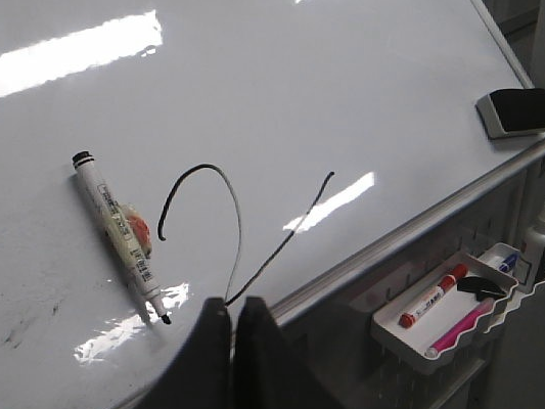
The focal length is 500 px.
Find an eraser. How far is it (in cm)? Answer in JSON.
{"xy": [515, 112], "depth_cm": 61.2}
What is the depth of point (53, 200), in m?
0.36
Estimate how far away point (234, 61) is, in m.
0.47
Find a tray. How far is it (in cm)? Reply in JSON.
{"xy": [447, 312], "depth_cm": 62.1}
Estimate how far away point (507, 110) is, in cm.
60.7
